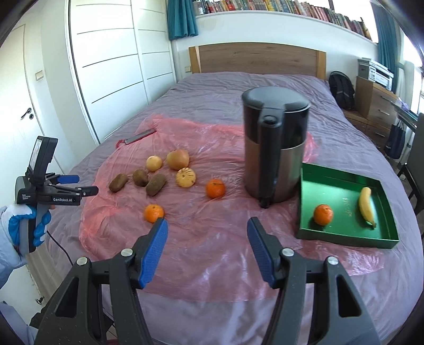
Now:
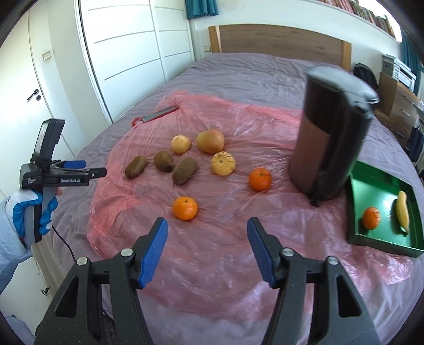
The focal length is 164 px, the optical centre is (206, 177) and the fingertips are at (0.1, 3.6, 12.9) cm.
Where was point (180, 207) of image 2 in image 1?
[149, 212]
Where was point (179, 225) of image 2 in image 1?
[148, 226]
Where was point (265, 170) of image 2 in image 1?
[219, 180]
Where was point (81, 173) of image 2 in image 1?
[72, 193]
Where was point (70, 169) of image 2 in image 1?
[63, 187]
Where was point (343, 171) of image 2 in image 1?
[273, 175]
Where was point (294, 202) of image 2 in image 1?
[243, 205]
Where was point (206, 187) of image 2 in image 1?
[171, 197]
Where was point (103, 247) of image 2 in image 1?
[91, 245]
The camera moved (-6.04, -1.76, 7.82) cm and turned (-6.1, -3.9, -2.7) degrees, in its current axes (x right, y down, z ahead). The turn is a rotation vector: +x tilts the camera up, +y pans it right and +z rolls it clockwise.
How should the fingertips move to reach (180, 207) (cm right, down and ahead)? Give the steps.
Same point in image 1: (149, 212)
Lens distortion: too large to triangulate
Depth by eye ≈ 28.3 cm
Right of the camera ≈ -4.6 cm
Down from the camera ≈ 5.3 cm
From the fingertips = (right, down, depth) - fingertips = (-4.6, 5.3, 28.3) - (0.1, 3.6, 12.9) = (-4.7, 1.7, 15.4) cm
Is that point where the fingertips would close? no
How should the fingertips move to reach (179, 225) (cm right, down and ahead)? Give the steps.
Same point in image 1: (148, 226)
Lens distortion: too large to triangulate
Depth by eye ≈ 27.5 cm
Right of the camera ≈ -4.9 cm
Down from the camera ≈ 8.5 cm
From the fingertips = (right, down, depth) - fingertips = (-4.9, 8.5, 27.5) - (0.1, 3.6, 12.9) = (-5.0, 4.9, 14.6) cm
Is that point where the fingertips would close? no
